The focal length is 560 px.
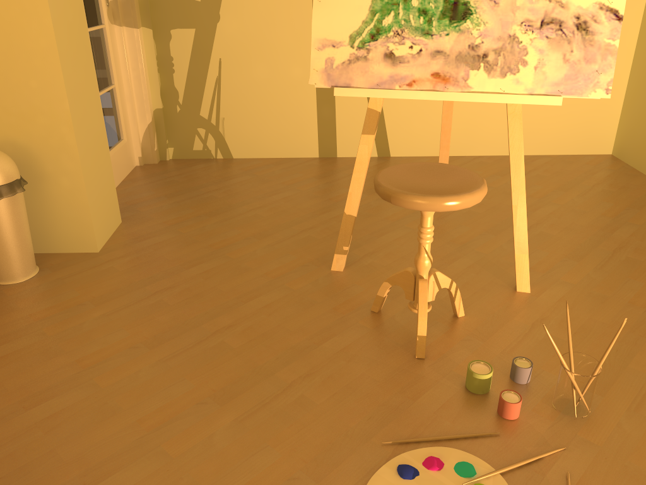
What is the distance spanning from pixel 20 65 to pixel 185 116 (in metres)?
1.52

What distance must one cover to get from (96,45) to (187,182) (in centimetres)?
88

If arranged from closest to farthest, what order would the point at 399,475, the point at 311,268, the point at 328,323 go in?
the point at 399,475 → the point at 328,323 → the point at 311,268

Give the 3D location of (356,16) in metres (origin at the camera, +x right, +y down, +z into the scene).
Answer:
(0.12, -0.82, 2.03)

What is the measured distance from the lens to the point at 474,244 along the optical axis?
257cm

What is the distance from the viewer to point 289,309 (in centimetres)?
208

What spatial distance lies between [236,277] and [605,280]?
1.50 m

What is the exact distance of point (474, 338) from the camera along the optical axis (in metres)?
1.90

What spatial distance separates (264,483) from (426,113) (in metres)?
2.83

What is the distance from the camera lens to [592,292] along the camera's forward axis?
7.13 ft

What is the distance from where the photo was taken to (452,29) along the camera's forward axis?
196cm

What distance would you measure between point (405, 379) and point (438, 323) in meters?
0.34

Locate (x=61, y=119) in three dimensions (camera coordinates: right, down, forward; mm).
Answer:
(-1053, -496, 2252)

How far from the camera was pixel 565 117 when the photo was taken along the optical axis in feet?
12.1

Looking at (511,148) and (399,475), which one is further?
(511,148)

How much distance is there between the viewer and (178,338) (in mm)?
1918

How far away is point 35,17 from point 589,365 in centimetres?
223

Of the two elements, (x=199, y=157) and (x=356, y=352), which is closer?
(x=356, y=352)

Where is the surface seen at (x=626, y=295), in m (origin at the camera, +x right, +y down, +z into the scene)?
(1.17, 0.20, 2.15)

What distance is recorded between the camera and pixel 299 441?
1.49 meters

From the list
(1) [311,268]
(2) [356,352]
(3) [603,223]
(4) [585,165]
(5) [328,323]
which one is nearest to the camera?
(2) [356,352]

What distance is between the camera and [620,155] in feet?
12.2
